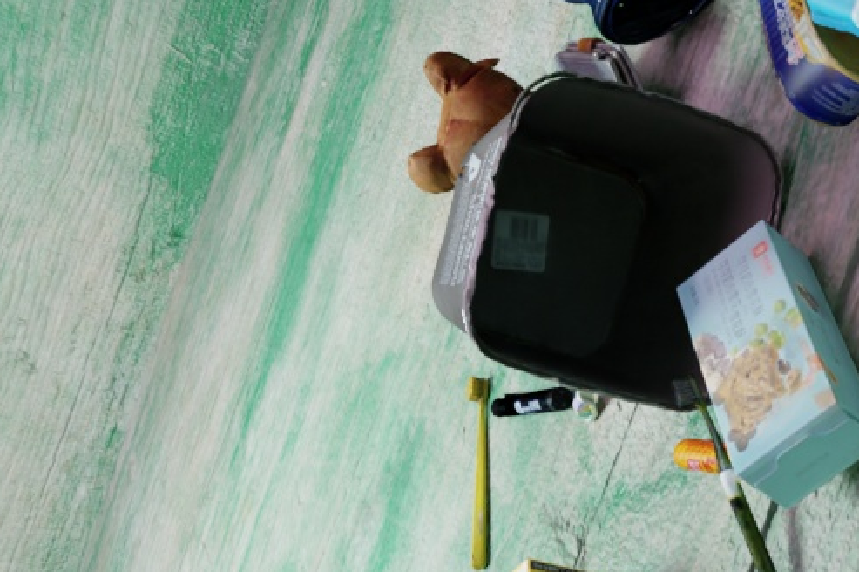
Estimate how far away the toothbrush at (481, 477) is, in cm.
139.5
